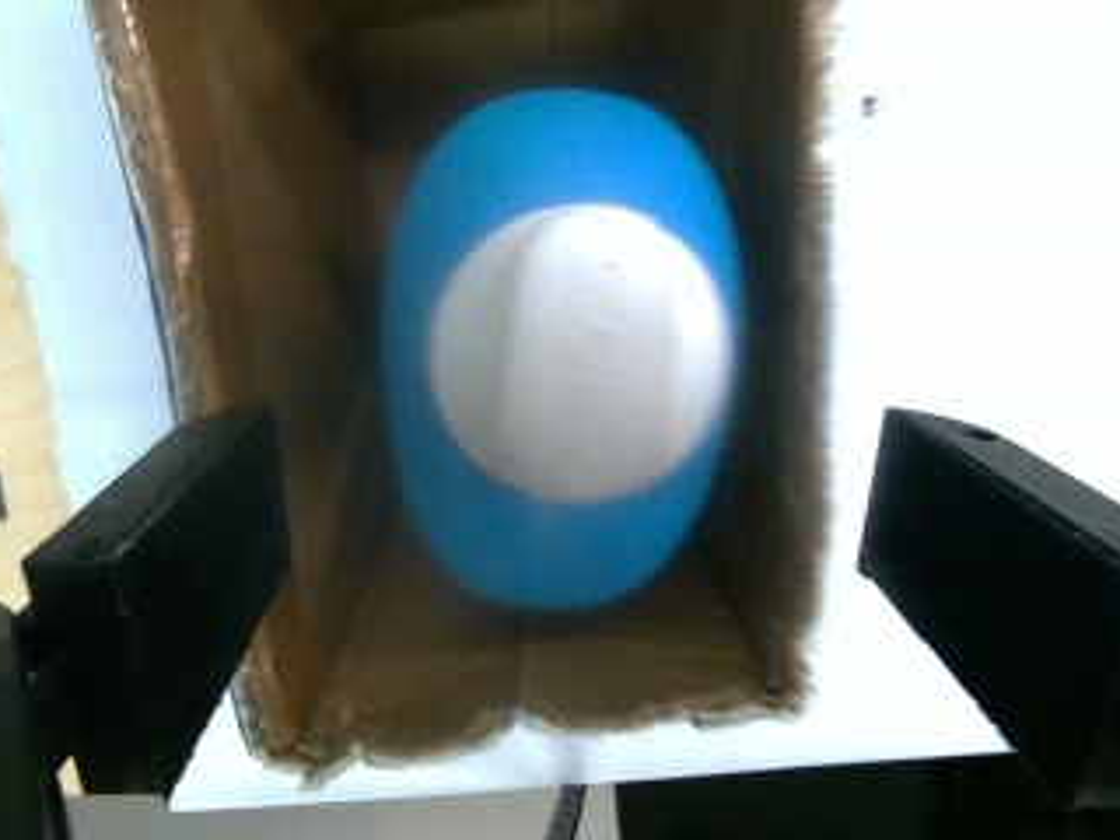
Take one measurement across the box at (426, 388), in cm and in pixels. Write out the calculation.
Physical size ≈ 9.2 cm
Opposite edges: (176, 390), (823, 385)
Apparent size = √((823 - 176)² + (390 - 385)²) = 647 px
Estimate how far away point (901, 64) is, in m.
0.25
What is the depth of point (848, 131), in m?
0.25
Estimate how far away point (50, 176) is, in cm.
27.1
